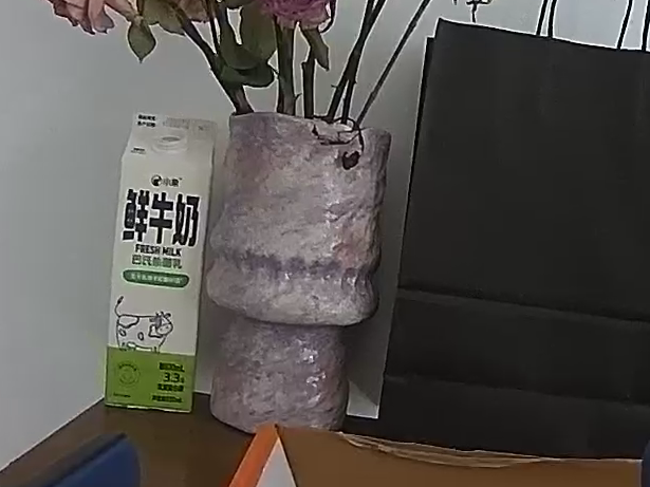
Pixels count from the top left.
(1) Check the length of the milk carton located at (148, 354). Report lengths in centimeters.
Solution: ~23.6 cm
